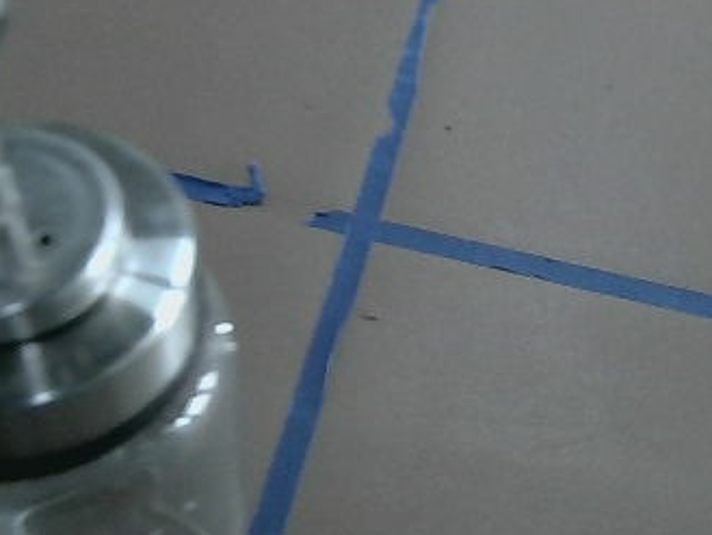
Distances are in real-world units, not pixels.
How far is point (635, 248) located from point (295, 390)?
138mm

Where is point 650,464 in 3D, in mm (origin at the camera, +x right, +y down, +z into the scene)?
(94, 63, 311)

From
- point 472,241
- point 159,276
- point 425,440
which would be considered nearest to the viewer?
point 159,276

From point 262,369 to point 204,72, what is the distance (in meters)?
0.137

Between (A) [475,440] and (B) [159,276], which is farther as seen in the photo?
(A) [475,440]

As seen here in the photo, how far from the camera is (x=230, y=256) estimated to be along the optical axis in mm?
348

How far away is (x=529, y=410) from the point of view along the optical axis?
12.60 inches

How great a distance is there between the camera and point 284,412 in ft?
1.027

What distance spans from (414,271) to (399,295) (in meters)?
0.012

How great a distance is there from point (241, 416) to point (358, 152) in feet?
0.395

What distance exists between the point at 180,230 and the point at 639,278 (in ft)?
0.812

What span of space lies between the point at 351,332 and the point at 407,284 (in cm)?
2.8

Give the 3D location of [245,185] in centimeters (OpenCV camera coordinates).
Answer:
(-4.0, -2.9, 36.8)

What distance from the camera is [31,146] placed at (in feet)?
0.463

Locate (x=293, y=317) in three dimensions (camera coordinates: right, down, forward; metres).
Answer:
(-0.021, 0.017, 0.335)

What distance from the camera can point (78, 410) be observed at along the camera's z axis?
13.5 cm

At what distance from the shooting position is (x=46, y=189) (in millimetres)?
138

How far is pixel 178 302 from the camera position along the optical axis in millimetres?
140

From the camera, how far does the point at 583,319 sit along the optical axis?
0.344m

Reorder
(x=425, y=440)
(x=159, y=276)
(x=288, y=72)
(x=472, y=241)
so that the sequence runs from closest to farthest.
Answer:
(x=159, y=276)
(x=425, y=440)
(x=472, y=241)
(x=288, y=72)

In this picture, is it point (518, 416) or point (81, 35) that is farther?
point (81, 35)

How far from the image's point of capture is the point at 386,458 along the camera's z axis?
306mm

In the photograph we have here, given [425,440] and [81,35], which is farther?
[81,35]
